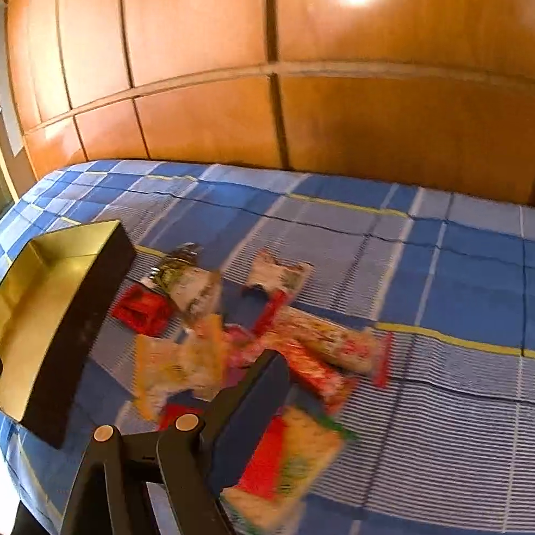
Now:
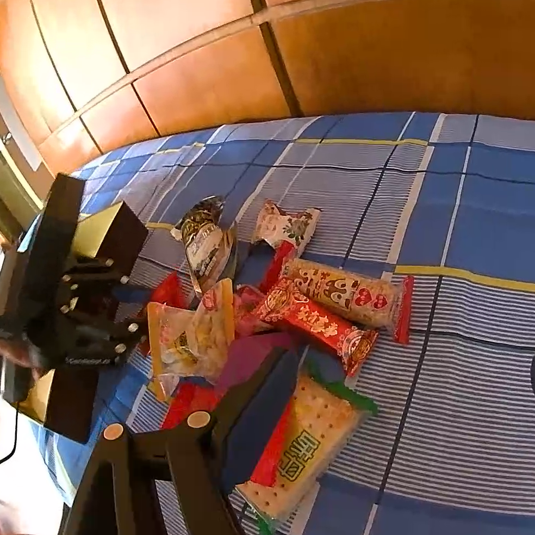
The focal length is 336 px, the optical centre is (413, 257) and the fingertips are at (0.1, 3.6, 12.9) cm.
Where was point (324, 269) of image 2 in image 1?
[315, 319]
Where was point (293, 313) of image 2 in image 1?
[285, 354]
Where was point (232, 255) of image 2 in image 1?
[227, 295]
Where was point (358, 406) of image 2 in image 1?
[343, 436]
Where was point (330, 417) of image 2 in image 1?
[318, 444]
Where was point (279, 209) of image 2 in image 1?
[274, 259]
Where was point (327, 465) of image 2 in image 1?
[312, 487]
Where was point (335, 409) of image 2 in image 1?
[322, 437]
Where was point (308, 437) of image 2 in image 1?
[298, 460]
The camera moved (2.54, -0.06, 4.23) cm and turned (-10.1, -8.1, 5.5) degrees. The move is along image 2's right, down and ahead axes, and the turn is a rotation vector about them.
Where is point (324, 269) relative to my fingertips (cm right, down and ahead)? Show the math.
In image 1: (315, 319)
Lens distortion: small
With the camera's turn undone = (315, 319) rotated by (10.1, 8.1, -5.5) degrees = (369, 265)
Parallax in x = 369 − 324 = 45 px
Pixels from centre = 369 − 413 = -44 px
Depth = (focal length × move right − pixels from centre × move ahead) ÷ parallax = (336 × 2.54 − (-44) × 4.23) ÷ 45 = (853.44 − (-186.12)) ÷ 45 = 1039.56 ÷ 45 = 23.1 cm
Right of the camera ≈ -6.3 cm
Down from the camera ≈ 0.9 cm
From the fingertips = (right, down, depth) − fingertips = (-6.3, 0.9, 23.1) − (0.1, 3.6, 12.9) = (-6.4, -2.7, 10.2) cm
Would closing now pinch that exact spot? no
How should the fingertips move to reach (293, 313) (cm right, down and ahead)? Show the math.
In image 1: (285, 354)
Lens distortion: significant, but it mostly cancels in the depth
With the camera's turn undone = (285, 354) rotated by (10.1, 8.1, -5.5) degrees = (347, 298)
Parallax in x = 347 − 293 = 54 px
Pixels from centre = 347 − 413 = -66 px
Depth = (focal length × move right − pixels from centre × move ahead) ÷ parallax = (336 × 2.54 − (-66) × 4.23) ÷ 54 = (853.44 − (-279.18)) ÷ 54 = 1132.62 ÷ 54 = 21.0 cm
Right of the camera ≈ -7.9 cm
Down from the camera ≈ 3.7 cm
From the fingertips = (right, down, depth) − fingertips = (-7.9, 3.7, 21.0) − (0.1, 3.6, 12.9) = (-8.0, 0.1, 8.1) cm
Would closing now pinch that exact spot? no
